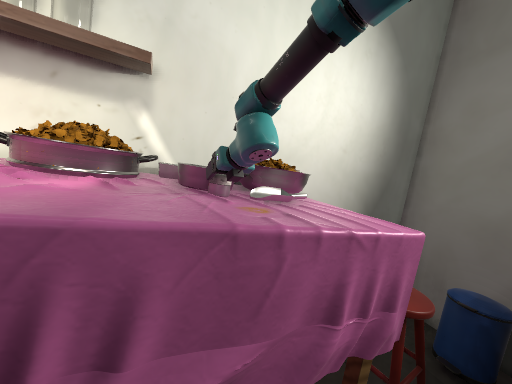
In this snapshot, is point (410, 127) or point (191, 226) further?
point (410, 127)

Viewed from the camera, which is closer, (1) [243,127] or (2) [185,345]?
(2) [185,345]

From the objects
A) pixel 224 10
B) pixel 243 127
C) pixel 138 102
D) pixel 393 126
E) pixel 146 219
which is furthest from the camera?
pixel 393 126

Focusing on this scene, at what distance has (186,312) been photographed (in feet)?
1.063

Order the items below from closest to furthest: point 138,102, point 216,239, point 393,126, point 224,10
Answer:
point 216,239, point 138,102, point 224,10, point 393,126

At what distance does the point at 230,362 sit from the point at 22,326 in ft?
0.897

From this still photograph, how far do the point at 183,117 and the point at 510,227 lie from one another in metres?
1.792

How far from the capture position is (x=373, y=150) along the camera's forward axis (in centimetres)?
144.9

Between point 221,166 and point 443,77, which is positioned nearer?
point 221,166

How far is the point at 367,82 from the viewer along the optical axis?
52.38 inches

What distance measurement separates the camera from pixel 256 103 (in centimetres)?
42.8

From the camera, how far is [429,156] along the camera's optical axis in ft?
5.133

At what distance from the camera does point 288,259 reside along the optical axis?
0.385 metres

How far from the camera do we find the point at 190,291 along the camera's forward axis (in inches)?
12.69

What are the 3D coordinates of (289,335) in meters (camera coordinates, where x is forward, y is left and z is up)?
(0.414, -0.064, -0.275)

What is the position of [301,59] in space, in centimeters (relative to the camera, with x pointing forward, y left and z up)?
(35.0, -7.4, 21.4)

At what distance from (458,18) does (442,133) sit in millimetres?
795

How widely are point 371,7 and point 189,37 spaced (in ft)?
2.853

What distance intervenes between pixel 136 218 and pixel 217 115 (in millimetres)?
804

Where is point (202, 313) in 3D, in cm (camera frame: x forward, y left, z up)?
(33.4, 8.3, -18.8)

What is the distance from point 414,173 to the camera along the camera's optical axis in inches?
64.69

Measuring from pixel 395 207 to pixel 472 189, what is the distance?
1.429ft

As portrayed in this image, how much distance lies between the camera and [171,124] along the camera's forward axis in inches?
36.50
